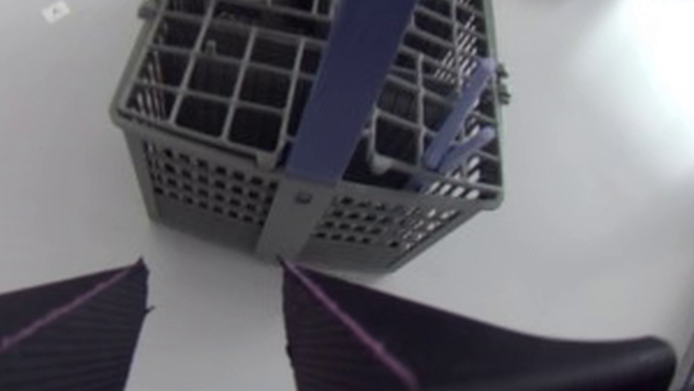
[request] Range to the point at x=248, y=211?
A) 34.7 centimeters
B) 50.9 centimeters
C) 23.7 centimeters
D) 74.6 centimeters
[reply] C
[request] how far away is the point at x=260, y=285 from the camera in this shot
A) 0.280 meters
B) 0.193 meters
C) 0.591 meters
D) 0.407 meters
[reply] A
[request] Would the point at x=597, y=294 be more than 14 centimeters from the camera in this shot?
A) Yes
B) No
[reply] A
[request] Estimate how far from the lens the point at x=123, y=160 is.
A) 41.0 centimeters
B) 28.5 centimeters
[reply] B
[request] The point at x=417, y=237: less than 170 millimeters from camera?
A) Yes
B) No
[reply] B
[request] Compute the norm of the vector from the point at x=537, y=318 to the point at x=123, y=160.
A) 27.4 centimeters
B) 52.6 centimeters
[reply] A
